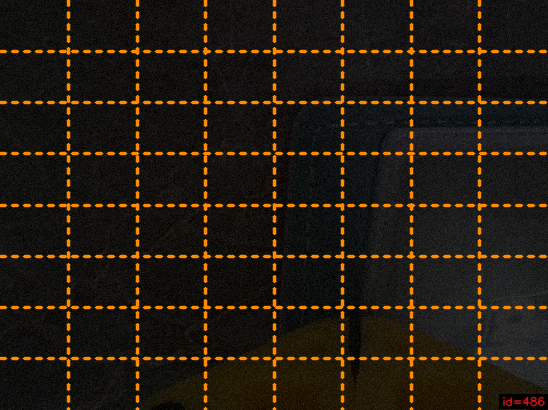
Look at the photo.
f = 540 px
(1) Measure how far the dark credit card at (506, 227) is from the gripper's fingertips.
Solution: around 0.034 m
